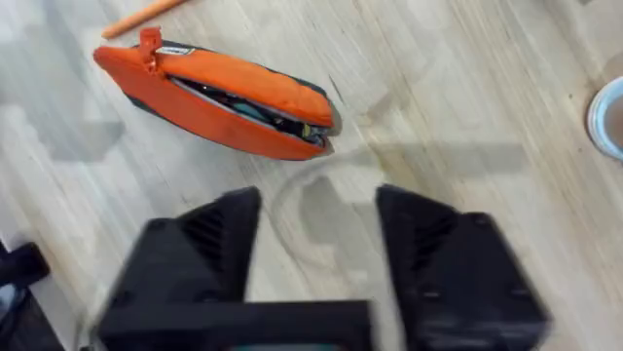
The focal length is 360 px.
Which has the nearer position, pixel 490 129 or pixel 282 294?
pixel 490 129

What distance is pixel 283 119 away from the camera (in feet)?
1.053

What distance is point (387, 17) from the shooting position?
0.360 m

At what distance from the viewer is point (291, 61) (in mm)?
376

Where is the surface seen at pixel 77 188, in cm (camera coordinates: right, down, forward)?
(-28.2, 2.2, 42.0)

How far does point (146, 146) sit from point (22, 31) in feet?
0.645

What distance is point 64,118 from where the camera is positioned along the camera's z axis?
1.356 feet

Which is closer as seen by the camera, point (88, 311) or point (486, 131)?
point (486, 131)

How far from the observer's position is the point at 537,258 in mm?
364

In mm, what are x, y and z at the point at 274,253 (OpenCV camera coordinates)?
(-46, 93, 398)

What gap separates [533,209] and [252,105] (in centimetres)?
29.6

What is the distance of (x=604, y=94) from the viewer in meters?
0.328

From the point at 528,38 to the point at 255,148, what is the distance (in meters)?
0.285

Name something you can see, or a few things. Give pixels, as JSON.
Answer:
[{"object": "pen", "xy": [147, 13]}]

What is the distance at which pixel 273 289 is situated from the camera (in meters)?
0.402

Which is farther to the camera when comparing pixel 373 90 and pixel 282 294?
pixel 282 294

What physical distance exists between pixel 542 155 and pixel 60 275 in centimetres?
56.1

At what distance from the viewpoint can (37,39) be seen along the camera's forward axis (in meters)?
0.408
